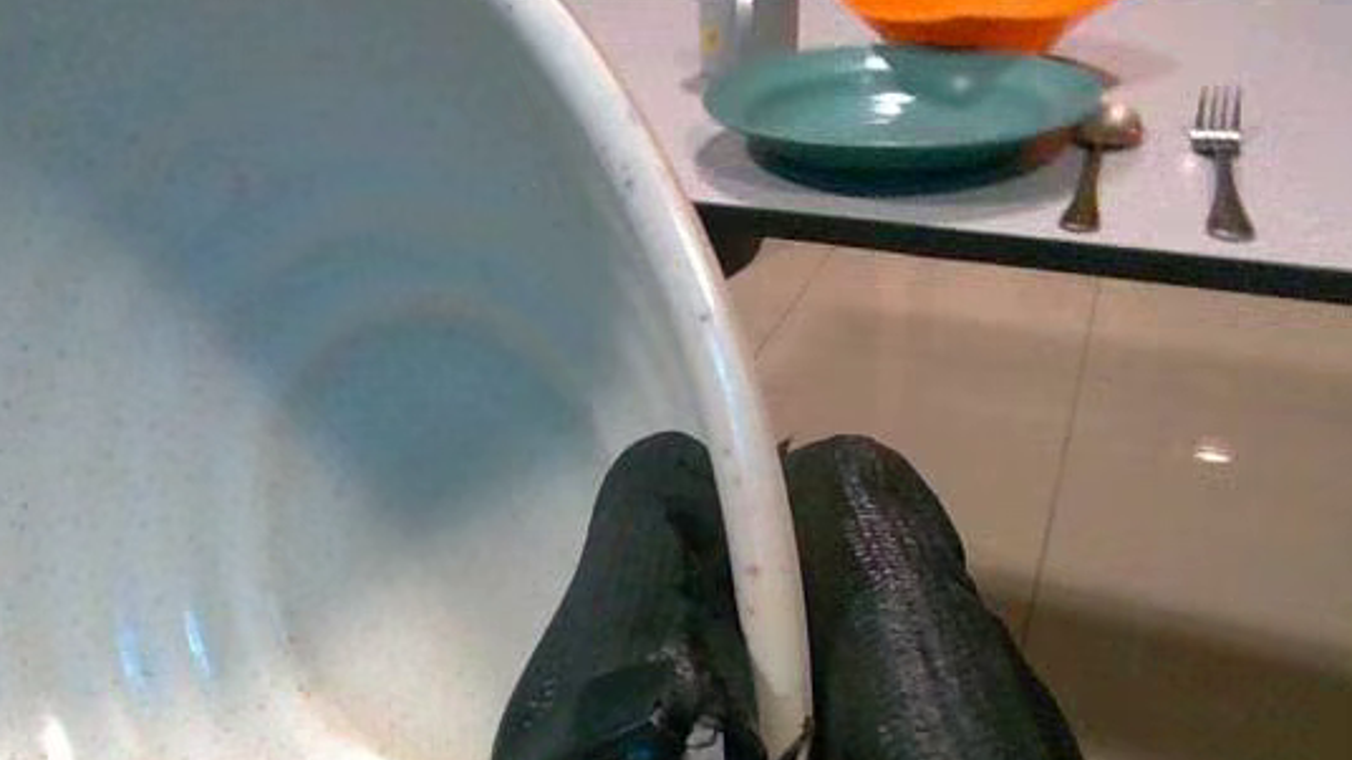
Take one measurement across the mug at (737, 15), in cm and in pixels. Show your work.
Physical span ~ 7.5 cm
Edge pixels: (699, 19), (797, 9)
Span in the image = sqrt((797 - 699)**2 + (19 - 9)**2) = 99 px
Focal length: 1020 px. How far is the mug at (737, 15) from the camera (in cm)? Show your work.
Distance from the camera = focal length * physical span / span in the image = 1020 * 7.5 / 99 = 77.3 cm
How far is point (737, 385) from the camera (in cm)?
6.7
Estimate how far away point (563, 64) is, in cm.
6.6
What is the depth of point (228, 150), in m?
0.124
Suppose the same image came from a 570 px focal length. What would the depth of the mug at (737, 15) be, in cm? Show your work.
Distance from the camera = focal length * physical span / span in the image = 570 * 7.5 / 99 = 43.2 cm
